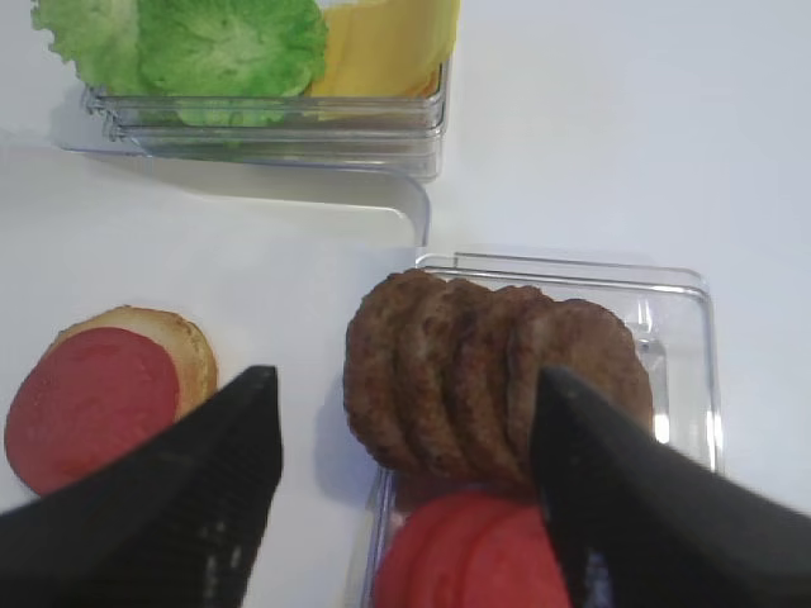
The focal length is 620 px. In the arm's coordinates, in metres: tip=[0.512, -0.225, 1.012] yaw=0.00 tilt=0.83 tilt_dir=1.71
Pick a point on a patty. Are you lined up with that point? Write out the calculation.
Patty: pixel (370, 399)
Where the gripper would land, going straight down: (458, 495)
Offset right in the picture ~ -0.030 m
Offset up in the picture ~ 0.032 m
Picture right, in the arm's axes = (cos(yaw), sin(yaw)) = (cos(0.00), sin(0.00)) = (1.000, 0.000)
Picture up, in the arm's axes = (-sin(yaw), cos(yaw)) = (0.000, 1.000)
Move = offset right * picture right + offset up * picture up = -0.030 * (1.000, 0.000) + 0.032 * (0.000, 1.000) = (-0.030, 0.032) m
Goal = tip + move = (0.512, -0.225) + (-0.030, 0.032) = (0.482, -0.193) m
Length of the move = sqrt((-0.030)**2 + 0.032**2) = 0.044 m
Lined up (within 0.02 m)? 0.044 >= 0.02, so no
